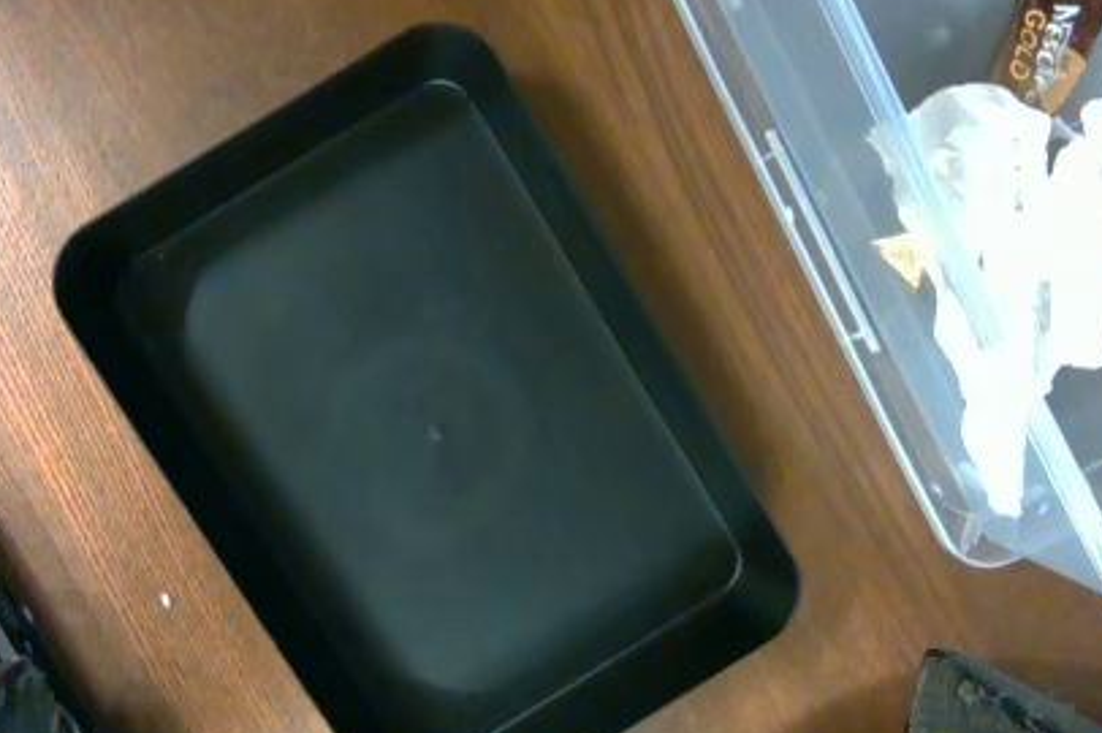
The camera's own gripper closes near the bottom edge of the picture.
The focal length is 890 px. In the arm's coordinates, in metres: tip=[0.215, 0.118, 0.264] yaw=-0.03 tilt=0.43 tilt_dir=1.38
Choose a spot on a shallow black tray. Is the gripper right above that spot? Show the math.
Shallow black tray: at (432, 419)
Going straight down, the gripper lands at: (443, 452)
Offset right in the image ≈ -0.004 m
Offset up in the image ≈ 0.014 m
Image right, in the arm's axes = (cos(yaw), sin(yaw)) = (cos(-0.03), sin(-0.03)) = (1.000, -0.030)
Image up, in the arm's axes = (-sin(yaw), cos(yaw)) = (0.030, 1.000)
Move = offset right × image right + offset up × image up = -0.004 × (1.000, -0.030) + 0.014 × (0.030, 1.000) = (-0.004, 0.014) m
Target = tip + move = (0.215, 0.118) + (-0.004, 0.014) = (0.211, 0.132) m
Distance to move = √((-0.004)² + 0.014²) = 0.015 m
Lined up (within 0.02 m)? 0.015 < 0.02, so yes
